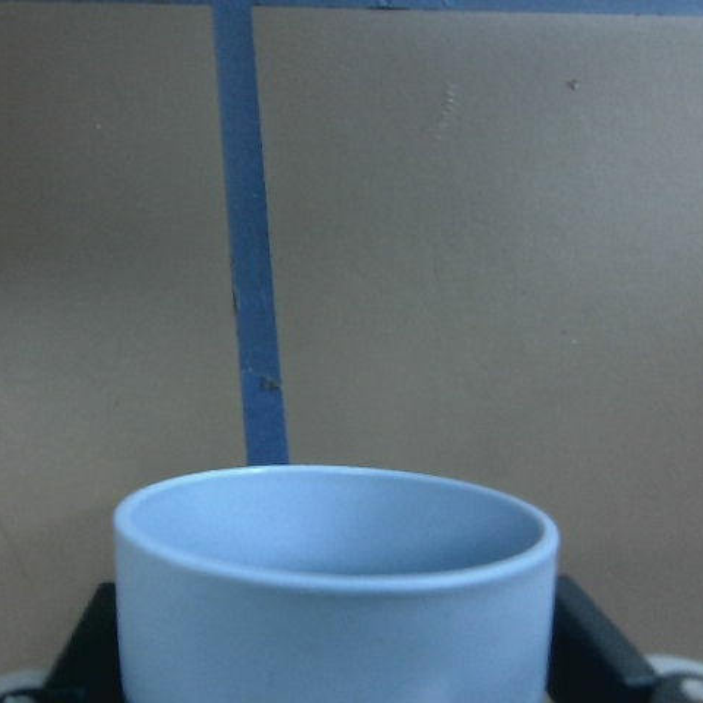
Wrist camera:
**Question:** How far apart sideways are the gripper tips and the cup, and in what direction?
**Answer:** 0.4 centimeters to the left

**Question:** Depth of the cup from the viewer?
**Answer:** 9.7 centimeters

